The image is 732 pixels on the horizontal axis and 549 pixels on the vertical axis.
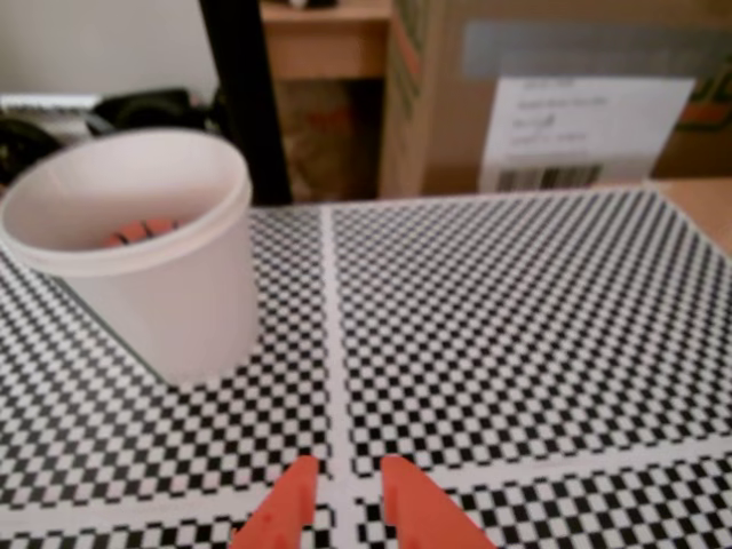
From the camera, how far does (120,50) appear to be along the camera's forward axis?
1.282 metres

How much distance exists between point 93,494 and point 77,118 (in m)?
1.622

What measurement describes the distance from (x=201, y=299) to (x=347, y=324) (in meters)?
0.086

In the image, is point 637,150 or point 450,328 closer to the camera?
point 450,328

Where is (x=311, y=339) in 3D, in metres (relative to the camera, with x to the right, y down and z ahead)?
(-0.028, 0.032, 0.213)

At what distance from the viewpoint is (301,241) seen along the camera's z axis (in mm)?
261

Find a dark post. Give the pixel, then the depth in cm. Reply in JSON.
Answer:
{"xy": [243, 96], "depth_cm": 26.5}

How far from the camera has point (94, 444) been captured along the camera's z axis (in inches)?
6.90

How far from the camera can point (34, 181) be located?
0.520 feet

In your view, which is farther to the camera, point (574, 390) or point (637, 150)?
point (637, 150)

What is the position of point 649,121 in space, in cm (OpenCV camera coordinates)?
(33.1, -18.4, 46.0)

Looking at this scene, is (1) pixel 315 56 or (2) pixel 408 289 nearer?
(2) pixel 408 289

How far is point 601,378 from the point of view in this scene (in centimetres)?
20.4

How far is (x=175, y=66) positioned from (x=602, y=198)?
4.792 ft

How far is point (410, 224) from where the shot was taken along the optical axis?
277 millimetres

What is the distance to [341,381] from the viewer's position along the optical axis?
19.7 centimetres

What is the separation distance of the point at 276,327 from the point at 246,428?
55 millimetres

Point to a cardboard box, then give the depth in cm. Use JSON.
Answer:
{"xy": [575, 98], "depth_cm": 43.4}

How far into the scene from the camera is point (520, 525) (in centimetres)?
15.7
